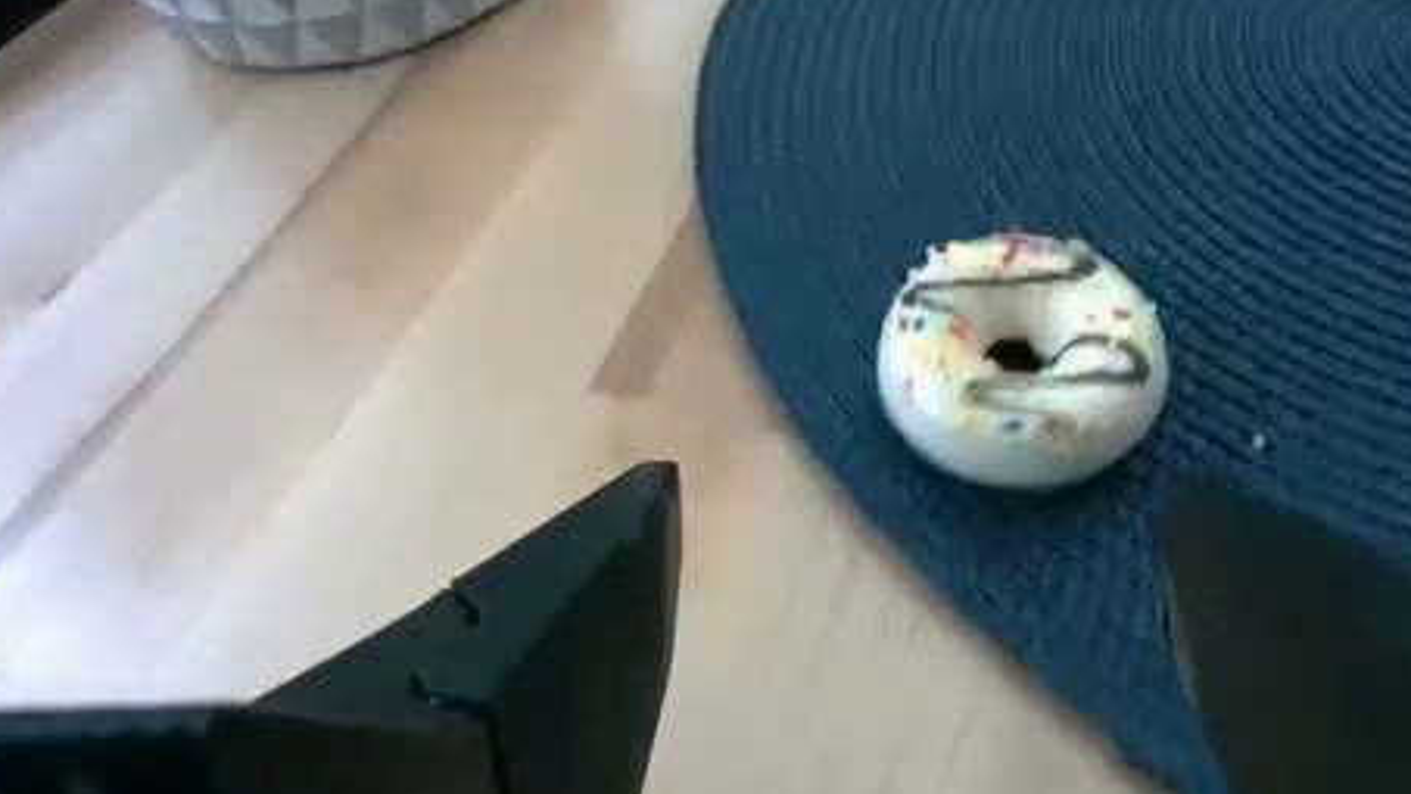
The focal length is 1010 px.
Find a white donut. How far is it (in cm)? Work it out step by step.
Pixel: (1026, 431)
Endpoints: (879, 361), (1166, 361)
Span in the image = 1166 - 879 = 287 px
True span: about 4.9 cm
Distance from the camera = focal length * true span / span in the image = 1010 * 4.9 / 287 = 17.2 cm
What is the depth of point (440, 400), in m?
0.20
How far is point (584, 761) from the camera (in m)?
0.08
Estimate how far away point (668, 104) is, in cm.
25.7
